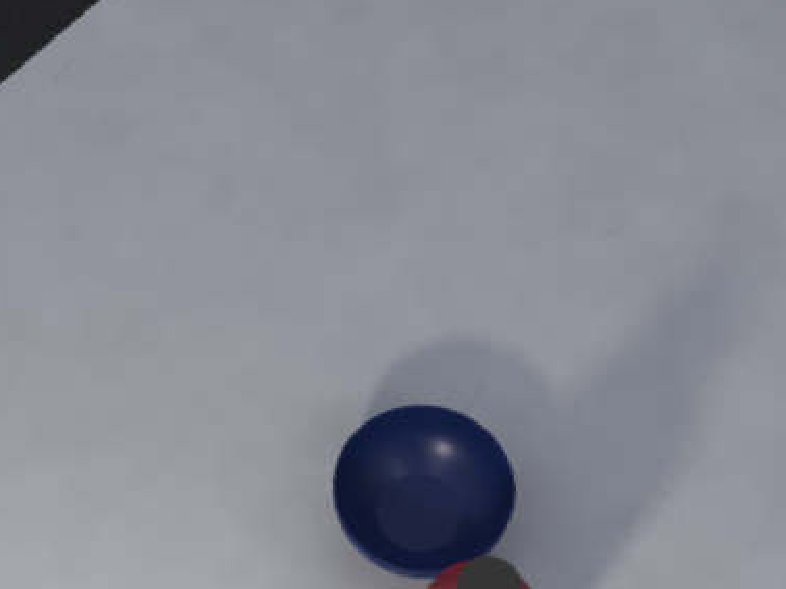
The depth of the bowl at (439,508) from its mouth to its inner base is 3.5cm.
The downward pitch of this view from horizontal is 61 deg.
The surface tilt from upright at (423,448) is 51 deg.
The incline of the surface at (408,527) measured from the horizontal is 0 deg.
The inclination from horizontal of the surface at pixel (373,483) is 31 deg.
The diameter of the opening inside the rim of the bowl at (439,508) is 9.5cm.
